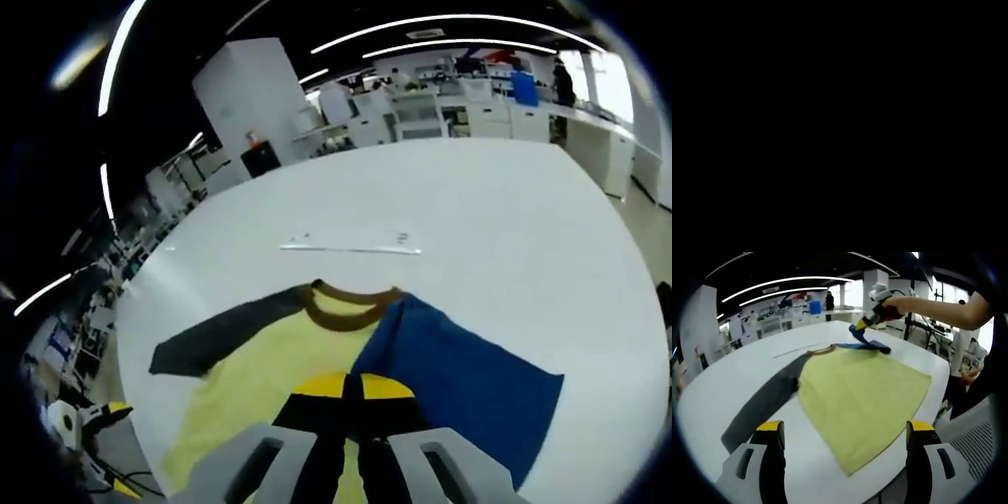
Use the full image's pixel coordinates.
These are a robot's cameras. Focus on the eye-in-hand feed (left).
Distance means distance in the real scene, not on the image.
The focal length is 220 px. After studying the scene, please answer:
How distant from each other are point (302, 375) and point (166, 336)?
16.62 inches

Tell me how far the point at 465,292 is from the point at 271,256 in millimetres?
367

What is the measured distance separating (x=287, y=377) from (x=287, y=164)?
289.3 cm

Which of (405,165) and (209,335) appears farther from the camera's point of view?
(405,165)

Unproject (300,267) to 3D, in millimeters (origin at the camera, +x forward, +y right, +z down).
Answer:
(382, -85, -5)

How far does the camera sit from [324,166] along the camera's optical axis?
799 millimetres

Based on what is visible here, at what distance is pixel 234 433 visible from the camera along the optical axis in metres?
0.193

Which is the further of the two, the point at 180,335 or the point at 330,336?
the point at 180,335

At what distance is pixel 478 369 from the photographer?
0.553 ft

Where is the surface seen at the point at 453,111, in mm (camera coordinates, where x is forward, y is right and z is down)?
(1511, 982, -1491)

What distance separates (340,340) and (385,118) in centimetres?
214.4

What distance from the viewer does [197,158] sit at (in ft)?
12.682

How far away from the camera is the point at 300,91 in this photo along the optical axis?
7.976 ft

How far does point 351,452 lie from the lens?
0.500 ft

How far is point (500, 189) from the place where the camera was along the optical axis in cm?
34.8

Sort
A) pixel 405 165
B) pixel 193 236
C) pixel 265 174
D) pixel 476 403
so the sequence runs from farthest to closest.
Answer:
pixel 265 174, pixel 193 236, pixel 405 165, pixel 476 403

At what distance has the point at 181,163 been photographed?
3866 mm

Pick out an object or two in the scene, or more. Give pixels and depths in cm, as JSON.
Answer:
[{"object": "thin pale strip", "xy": [352, 243], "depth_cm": 37.6}, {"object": "blue sleeve", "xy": [462, 378], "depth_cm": 16.9}, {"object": "collar", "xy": [349, 298], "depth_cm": 29.1}]
